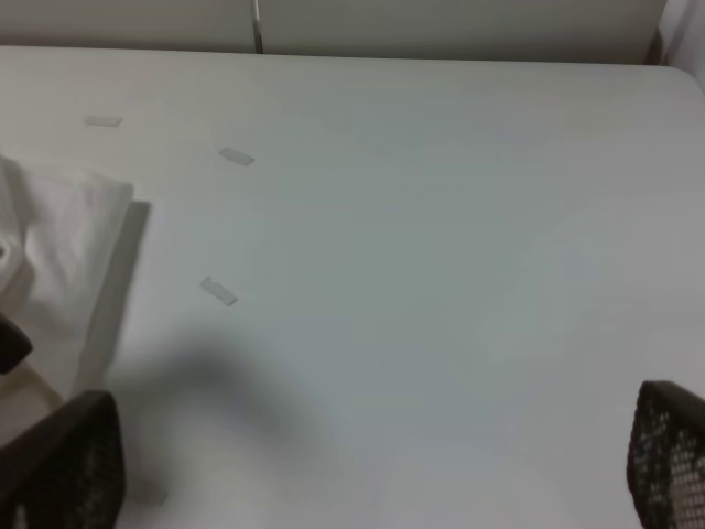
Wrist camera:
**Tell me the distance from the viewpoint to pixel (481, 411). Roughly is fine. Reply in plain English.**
The photo places pixel (481, 411) at a depth of 413 millimetres.

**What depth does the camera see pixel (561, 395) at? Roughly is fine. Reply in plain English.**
Pixel (561, 395) is at a depth of 421 millimetres.

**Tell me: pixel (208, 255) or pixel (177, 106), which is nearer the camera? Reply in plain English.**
Of pixel (208, 255) and pixel (177, 106), the shallower in depth is pixel (208, 255).

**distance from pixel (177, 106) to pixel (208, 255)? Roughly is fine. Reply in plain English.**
The segment joining pixel (177, 106) and pixel (208, 255) has a length of 188 millimetres.

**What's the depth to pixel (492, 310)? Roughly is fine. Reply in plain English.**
Along the camera's viewing axis, pixel (492, 310) is 465 millimetres out.

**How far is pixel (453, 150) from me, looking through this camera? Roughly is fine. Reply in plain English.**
The camera is separated from pixel (453, 150) by 576 millimetres.

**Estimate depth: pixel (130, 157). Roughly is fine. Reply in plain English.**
The depth at pixel (130, 157) is 556 millimetres.

